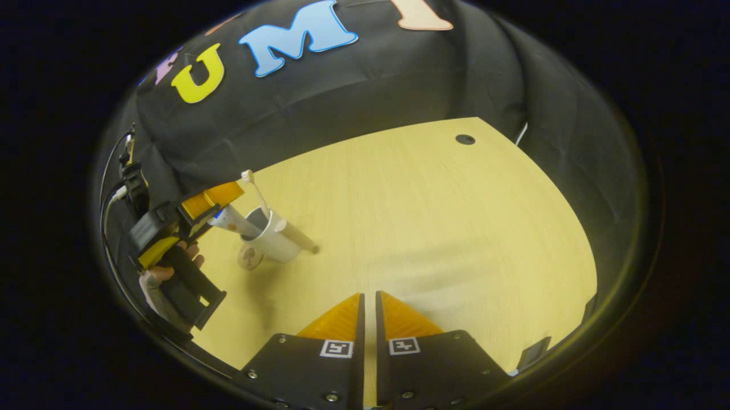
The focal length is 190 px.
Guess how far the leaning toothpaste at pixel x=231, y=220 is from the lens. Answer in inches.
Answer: ~8.7 in.
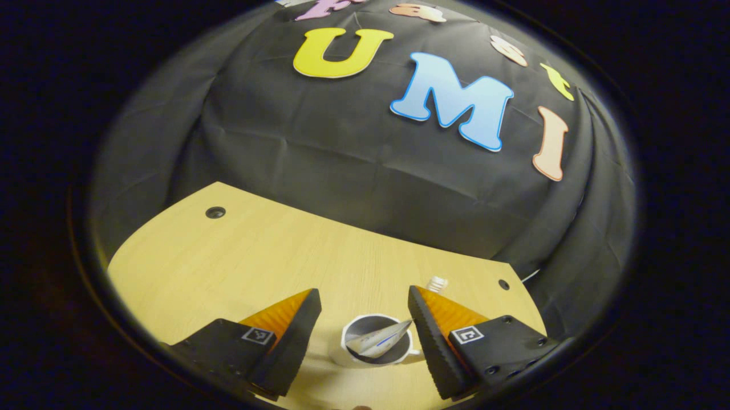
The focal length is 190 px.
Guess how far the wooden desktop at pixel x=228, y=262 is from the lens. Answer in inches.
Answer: ~10.1 in.
